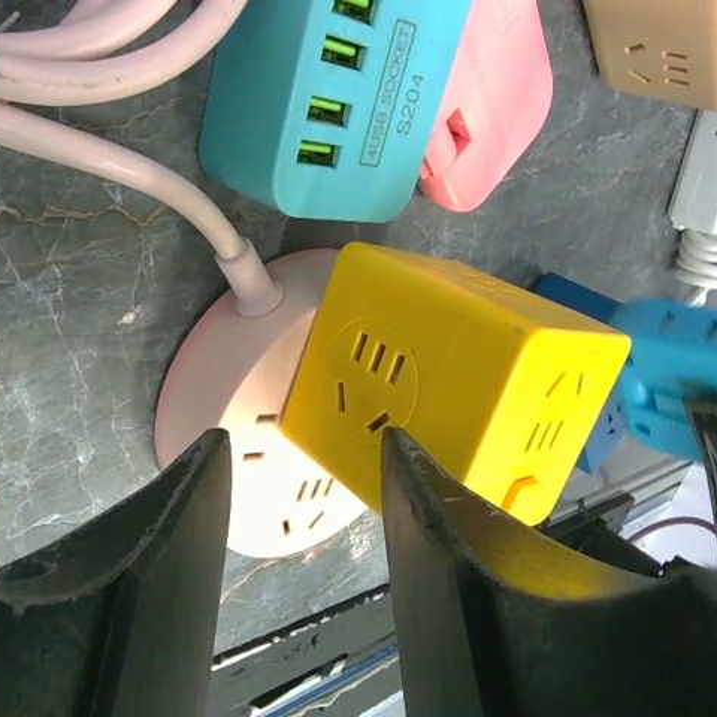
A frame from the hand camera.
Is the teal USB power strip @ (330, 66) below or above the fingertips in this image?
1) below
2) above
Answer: 2
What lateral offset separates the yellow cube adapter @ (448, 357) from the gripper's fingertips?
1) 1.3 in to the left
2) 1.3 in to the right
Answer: 2
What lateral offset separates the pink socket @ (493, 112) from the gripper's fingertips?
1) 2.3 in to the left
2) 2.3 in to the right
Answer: 2
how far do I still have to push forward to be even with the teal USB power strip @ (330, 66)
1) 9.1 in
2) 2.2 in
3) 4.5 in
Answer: 2
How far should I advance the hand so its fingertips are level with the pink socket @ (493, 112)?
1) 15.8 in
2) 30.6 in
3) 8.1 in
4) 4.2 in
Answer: 4
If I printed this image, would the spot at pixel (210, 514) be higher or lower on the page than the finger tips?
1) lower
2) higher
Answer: 1
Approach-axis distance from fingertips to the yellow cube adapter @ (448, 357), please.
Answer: 0.4 in
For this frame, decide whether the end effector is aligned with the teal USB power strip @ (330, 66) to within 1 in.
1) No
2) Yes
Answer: 1
